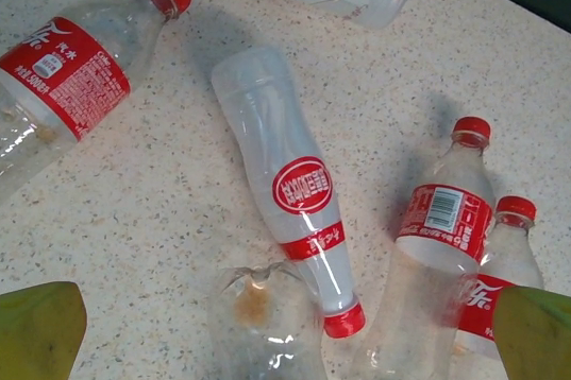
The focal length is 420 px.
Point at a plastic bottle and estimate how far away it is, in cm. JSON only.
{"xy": [289, 179], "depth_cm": 26.4}
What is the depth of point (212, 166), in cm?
30.2
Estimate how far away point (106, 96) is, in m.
0.243
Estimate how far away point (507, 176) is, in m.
0.406
